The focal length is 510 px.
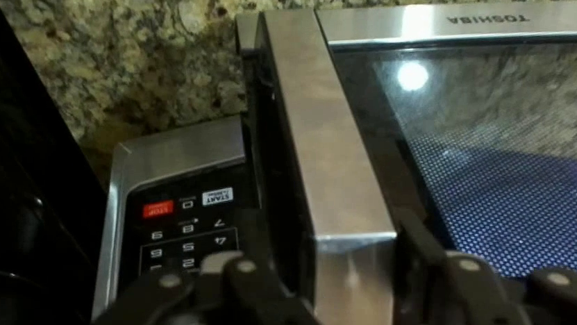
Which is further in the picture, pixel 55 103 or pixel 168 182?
pixel 55 103

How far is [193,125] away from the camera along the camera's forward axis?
14.75 inches

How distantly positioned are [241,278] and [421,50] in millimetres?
231

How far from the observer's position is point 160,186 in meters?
0.336

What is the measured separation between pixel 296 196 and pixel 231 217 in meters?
0.151

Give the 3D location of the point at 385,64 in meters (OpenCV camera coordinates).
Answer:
(0.055, -0.057, 0.308)

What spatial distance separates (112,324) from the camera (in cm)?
9.7

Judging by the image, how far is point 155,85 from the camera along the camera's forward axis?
37.9 centimetres

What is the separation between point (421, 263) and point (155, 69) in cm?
27.8

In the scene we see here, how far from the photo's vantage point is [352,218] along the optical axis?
15.4cm

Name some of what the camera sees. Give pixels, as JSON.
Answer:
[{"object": "microwave door", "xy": [526, 157]}]

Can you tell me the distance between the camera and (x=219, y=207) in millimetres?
316

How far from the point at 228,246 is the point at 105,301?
7.5 cm

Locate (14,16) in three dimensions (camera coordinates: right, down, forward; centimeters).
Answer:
(-18.1, -9.7, 32.6)

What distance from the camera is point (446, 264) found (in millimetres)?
136

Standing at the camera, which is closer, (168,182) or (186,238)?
(186,238)

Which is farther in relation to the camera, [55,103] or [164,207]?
[55,103]

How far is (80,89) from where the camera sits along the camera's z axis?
37.0cm
